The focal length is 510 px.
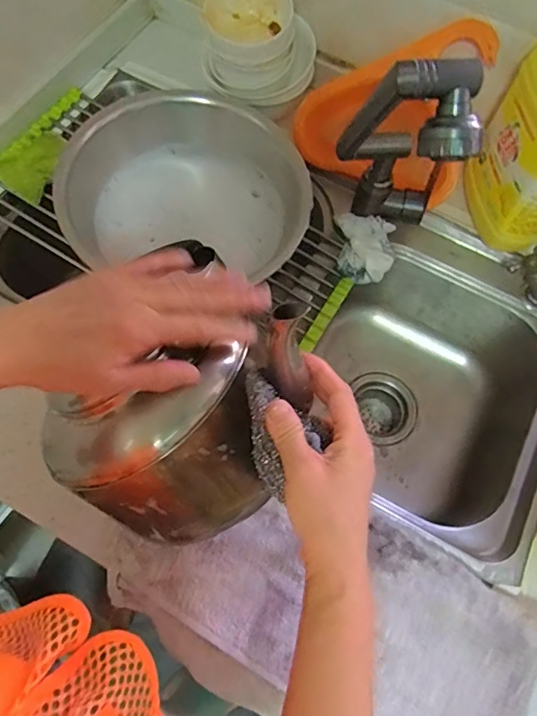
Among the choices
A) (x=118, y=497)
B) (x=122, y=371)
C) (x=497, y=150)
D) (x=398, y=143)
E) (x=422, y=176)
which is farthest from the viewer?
(x=422, y=176)

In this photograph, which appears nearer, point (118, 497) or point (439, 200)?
point (118, 497)

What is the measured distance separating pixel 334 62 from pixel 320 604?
0.703 metres

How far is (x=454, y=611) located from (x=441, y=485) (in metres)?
0.236

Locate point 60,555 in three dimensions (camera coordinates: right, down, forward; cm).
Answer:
(-50.1, 47.6, 121.6)

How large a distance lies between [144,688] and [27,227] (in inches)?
21.79

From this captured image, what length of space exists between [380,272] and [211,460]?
0.377 metres

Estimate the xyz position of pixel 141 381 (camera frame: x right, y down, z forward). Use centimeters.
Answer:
(-8.2, 1.5, 32.5)

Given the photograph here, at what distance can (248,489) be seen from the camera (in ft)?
1.227

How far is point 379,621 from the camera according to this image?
476 millimetres

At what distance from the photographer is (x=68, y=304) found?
1.032ft

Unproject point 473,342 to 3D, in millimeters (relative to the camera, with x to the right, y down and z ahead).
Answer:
(298, -23, 734)

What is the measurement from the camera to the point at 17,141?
0.663 metres

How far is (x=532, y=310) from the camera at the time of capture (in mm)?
646

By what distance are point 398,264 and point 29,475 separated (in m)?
0.513

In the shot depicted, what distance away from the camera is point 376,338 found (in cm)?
75.8

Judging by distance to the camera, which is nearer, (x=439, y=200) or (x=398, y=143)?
(x=398, y=143)

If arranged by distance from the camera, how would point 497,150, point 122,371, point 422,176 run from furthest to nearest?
point 422,176, point 497,150, point 122,371

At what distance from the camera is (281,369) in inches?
13.62

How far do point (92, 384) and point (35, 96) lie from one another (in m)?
0.550

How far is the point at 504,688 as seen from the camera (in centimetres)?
45.3

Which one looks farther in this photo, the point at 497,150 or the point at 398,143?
the point at 497,150

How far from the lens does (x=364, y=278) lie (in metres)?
0.627
